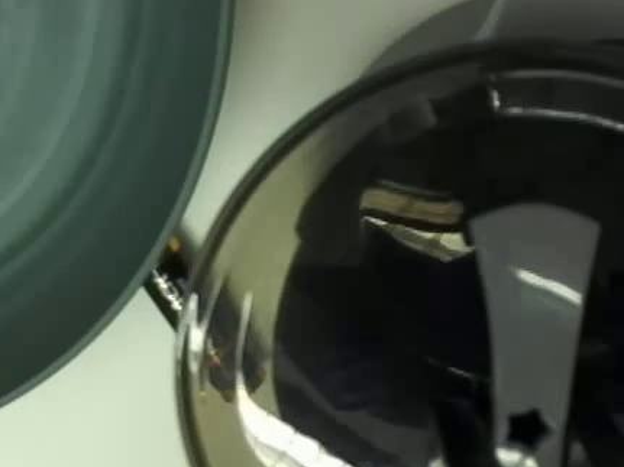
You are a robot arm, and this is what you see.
camera depth of the spot at (110, 389) (centimetres) = 29.2
camera depth of the lid at (398, 318) (centimetres) = 17.4
camera depth of the spot at (422, 411) (centimetres) = 17.6
camera depth of the spot at (294, 110) (centimetres) = 25.6
